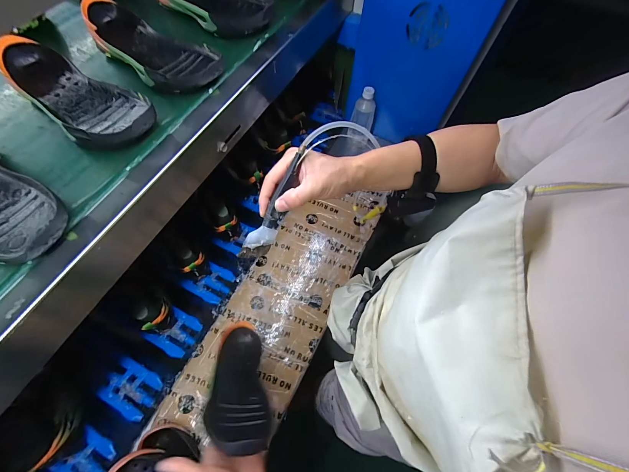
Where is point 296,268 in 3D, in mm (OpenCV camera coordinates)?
(-47, 85, 750)

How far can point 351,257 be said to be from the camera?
30.12 inches

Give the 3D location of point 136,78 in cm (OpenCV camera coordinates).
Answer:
(-30.0, -26.6, 48.2)

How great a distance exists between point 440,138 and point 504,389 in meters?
0.330

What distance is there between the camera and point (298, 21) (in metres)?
0.670

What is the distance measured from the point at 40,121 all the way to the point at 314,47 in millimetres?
646

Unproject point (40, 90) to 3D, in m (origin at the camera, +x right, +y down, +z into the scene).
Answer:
(-0.417, -0.221, 0.434)

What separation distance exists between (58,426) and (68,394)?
56 mm

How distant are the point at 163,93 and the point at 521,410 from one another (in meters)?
0.575

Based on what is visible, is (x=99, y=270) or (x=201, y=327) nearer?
(x=99, y=270)

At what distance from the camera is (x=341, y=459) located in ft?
2.931

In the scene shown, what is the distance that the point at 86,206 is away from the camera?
36.2 cm

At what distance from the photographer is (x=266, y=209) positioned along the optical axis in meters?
0.365

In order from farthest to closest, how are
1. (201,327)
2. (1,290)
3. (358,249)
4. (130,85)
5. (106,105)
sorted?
(358,249) > (201,327) > (130,85) > (106,105) > (1,290)

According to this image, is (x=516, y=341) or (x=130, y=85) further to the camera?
(x=130, y=85)

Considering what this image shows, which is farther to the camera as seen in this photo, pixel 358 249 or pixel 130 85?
pixel 358 249

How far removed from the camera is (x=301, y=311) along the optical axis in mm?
694

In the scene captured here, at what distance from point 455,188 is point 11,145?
25.46 inches

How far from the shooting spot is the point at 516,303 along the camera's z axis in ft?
0.711

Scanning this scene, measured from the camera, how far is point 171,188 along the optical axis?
820 mm

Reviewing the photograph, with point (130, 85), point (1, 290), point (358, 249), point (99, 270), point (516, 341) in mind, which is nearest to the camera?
point (516, 341)

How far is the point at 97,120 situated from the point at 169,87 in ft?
0.376

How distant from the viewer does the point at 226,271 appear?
78.2 centimetres
